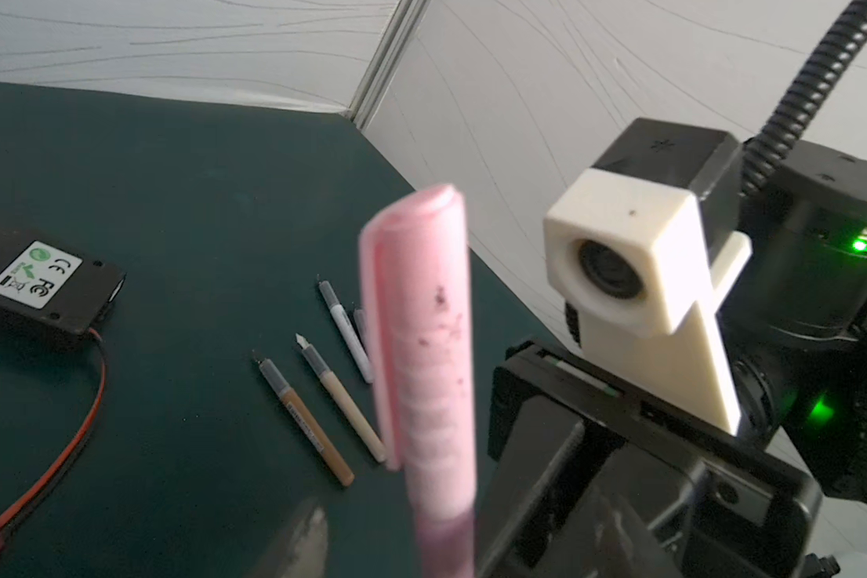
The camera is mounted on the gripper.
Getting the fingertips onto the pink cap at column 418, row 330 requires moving 0.5 cm to the left, 4.0 cm up and 0.2 cm forward.
